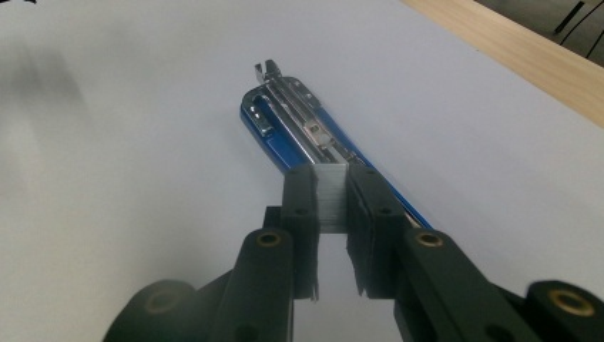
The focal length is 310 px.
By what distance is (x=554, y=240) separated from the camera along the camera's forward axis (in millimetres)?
189

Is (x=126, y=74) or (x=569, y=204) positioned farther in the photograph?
(x=126, y=74)

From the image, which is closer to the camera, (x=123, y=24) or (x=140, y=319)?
(x=140, y=319)

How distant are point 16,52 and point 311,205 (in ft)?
1.37

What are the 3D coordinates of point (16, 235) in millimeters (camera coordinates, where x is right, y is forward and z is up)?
(-196, 211, -45)

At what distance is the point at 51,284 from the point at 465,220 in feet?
0.87

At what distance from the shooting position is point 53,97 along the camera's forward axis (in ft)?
0.94

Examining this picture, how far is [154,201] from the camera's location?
0.22 meters

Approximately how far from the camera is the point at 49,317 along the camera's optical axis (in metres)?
0.18

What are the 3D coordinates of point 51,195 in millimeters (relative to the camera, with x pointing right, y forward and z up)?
(-185, 228, -19)

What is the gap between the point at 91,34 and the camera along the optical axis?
34.0cm

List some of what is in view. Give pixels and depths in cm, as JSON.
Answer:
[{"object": "metal magazine", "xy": [288, 107], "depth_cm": 22.2}]

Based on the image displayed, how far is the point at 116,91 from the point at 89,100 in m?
0.03

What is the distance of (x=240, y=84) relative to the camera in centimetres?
28.2

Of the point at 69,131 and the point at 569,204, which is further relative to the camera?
the point at 69,131

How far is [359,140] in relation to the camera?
0.24 m

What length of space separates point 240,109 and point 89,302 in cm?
16.6

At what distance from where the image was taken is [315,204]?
82 millimetres
